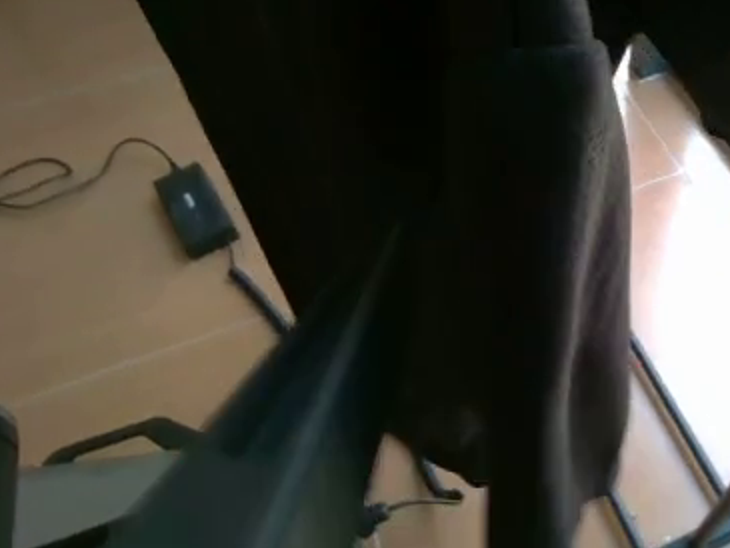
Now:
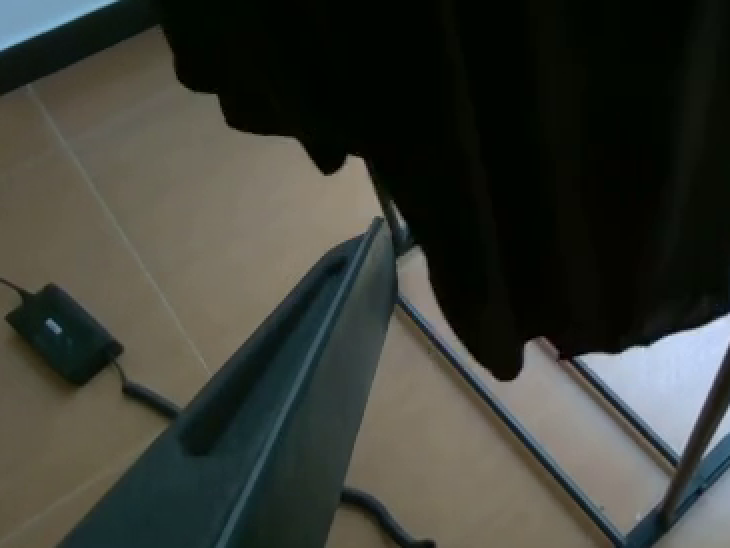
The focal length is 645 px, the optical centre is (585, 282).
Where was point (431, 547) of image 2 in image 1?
[458, 498]
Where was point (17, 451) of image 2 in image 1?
[129, 300]
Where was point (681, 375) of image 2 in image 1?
out of view
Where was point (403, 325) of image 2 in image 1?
hidden
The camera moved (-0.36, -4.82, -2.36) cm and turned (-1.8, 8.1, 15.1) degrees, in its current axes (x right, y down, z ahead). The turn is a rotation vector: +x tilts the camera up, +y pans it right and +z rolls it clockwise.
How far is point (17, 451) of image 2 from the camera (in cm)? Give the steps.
Same point in image 1: (129, 300)
Lens distortion: too large to triangulate
Estimated depth ≈ 111.5 cm
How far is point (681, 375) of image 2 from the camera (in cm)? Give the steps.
Same point in image 1: out of view, so can't triangulate
Estimated depth ≈ 117.5 cm
